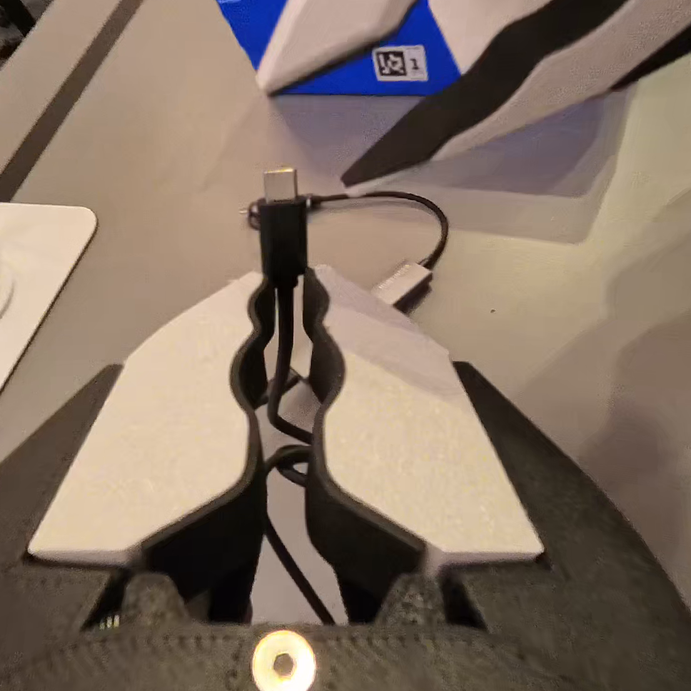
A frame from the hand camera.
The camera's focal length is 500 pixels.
the depth at the grey tabletop at (142, 139)?
46.0 cm.
which of the point at (119, 441) and the point at (443, 274) does the camera see from farther away
The point at (443, 274).
Need to know the nearer one: the white square sticker at (399, 63) or the point at (670, 321).
The point at (670, 321).
The point at (135, 9) or the point at (378, 527): which one is farther away from the camera?
The point at (135, 9).
How far does the grey tabletop at (142, 139) sit from the white square sticker at (399, 63)?
25.5 cm.
Estimate the camera's range to the point at (555, 309).
29.7 cm.
